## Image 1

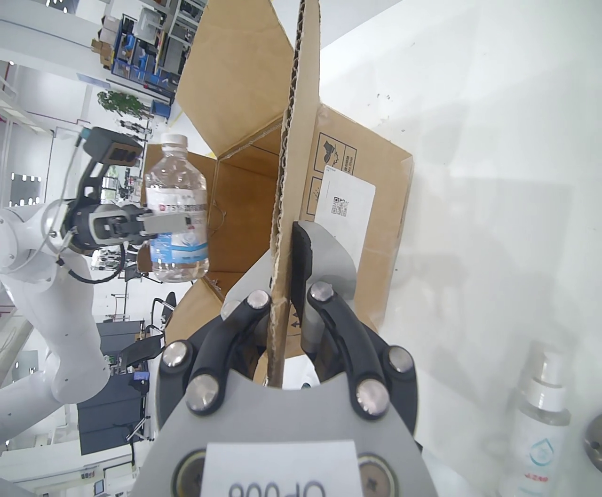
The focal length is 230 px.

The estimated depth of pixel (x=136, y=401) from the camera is 457.9 centimeters.
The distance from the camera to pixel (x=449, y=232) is 24.7 centimeters.
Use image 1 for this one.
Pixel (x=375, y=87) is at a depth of 34.2 centimeters.
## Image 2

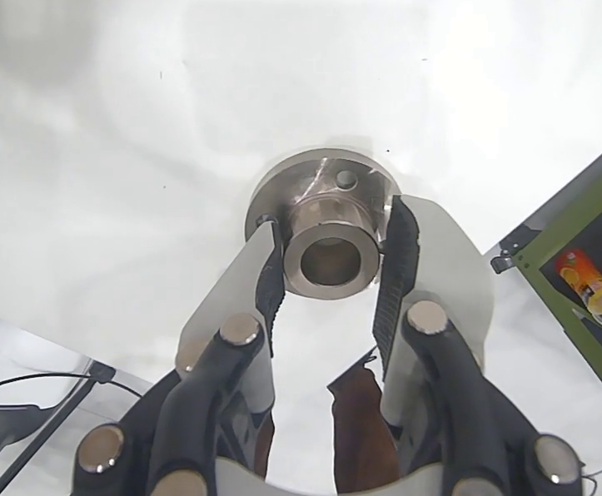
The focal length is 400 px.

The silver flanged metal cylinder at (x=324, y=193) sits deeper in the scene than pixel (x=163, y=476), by 6.3 centimeters.
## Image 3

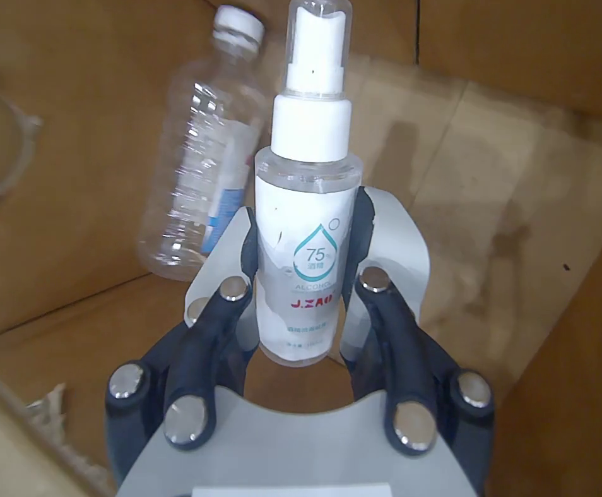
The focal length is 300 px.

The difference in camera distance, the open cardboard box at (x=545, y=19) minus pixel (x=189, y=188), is -11.1 centimeters.
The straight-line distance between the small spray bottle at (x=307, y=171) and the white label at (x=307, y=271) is 3.6 centimeters.
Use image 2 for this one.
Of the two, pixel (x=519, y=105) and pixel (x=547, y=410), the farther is pixel (x=547, y=410).
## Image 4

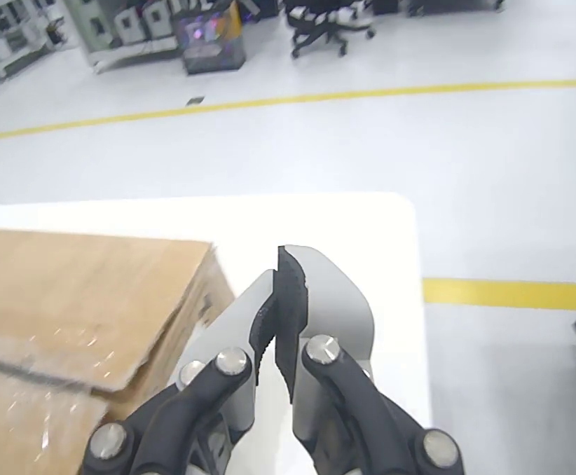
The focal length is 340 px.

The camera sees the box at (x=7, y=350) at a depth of 20.1 centimeters.
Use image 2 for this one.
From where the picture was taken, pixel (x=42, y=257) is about 15.0 centimeters away.
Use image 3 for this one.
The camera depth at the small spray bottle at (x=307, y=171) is 9.5 centimeters.
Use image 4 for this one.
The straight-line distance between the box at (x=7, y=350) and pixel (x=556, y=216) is 155.5 centimeters.
